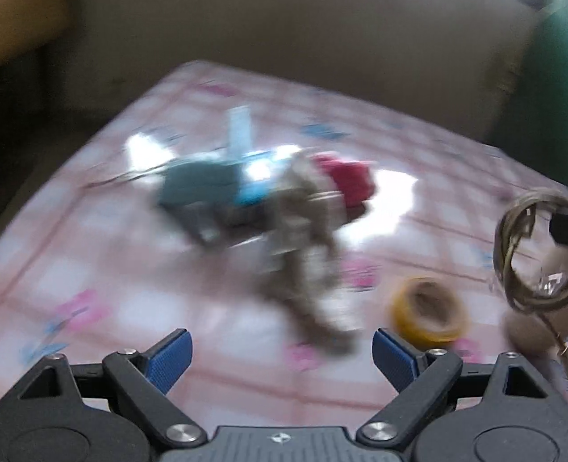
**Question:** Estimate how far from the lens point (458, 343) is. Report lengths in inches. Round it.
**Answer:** 9 in

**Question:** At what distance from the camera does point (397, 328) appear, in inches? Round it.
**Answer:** 9 in

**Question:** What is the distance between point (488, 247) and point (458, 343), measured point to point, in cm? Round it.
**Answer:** 16 cm

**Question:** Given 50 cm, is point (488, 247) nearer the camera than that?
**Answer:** yes

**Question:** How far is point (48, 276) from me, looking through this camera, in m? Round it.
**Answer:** 0.19 m

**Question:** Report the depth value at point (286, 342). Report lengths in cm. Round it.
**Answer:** 20 cm

